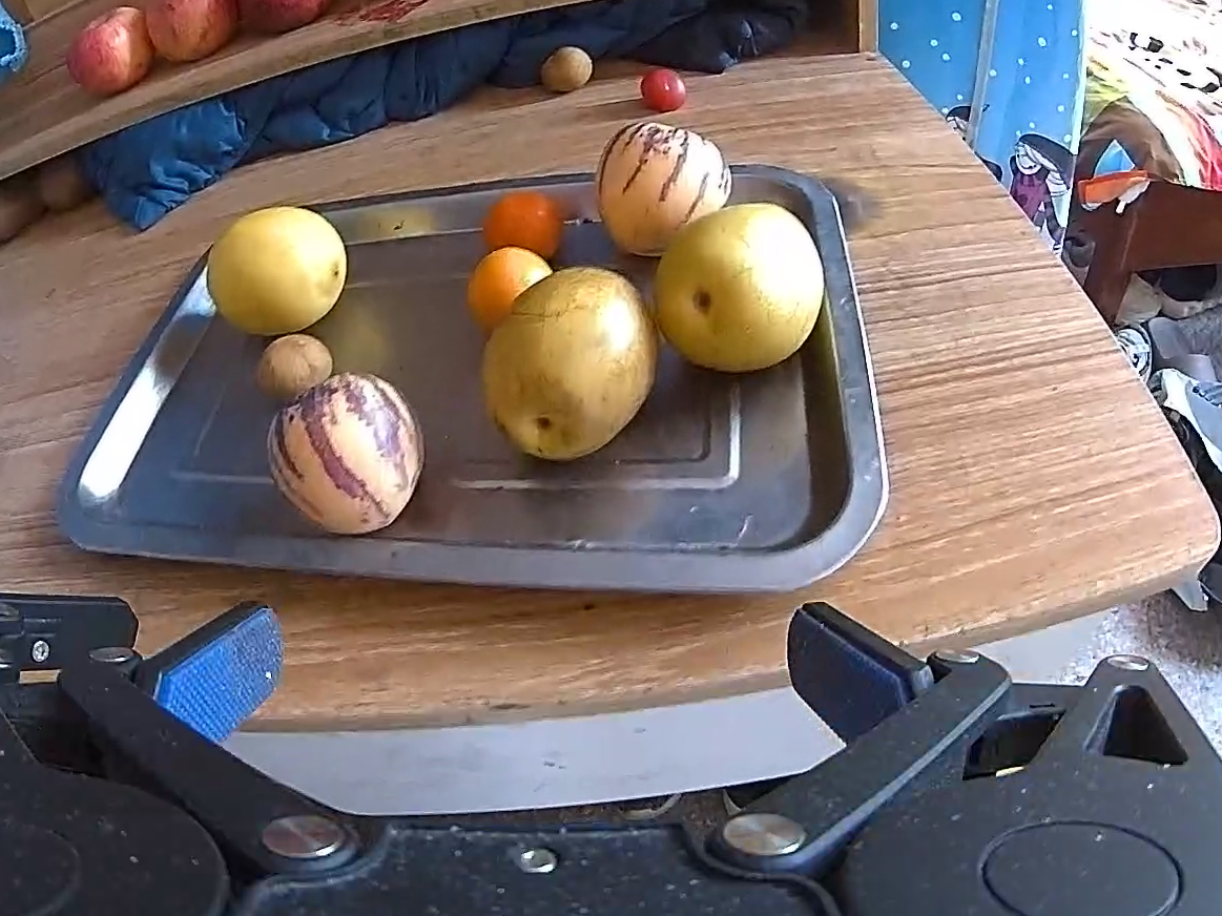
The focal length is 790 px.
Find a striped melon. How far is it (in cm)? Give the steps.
Pixel: (347, 448)
Edges: (306, 391), (391, 521)
Size in the image = sqrt((391 - 306)^2 + (521 - 391)^2) = 155 px
Real size ≈ 4.6 cm
Distance from the camera = focal length * real size / size in the image = 790 * 4.6 / 155 = 23.4 cm
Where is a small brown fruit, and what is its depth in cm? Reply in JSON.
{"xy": [294, 362], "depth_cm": 29.0}
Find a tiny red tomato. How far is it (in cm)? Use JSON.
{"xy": [662, 87], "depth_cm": 39.0}
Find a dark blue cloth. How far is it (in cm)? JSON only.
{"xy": [166, 159], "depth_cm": 43.9}
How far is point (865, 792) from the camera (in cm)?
6.1
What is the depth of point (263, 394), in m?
0.310
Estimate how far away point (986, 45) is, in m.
0.459
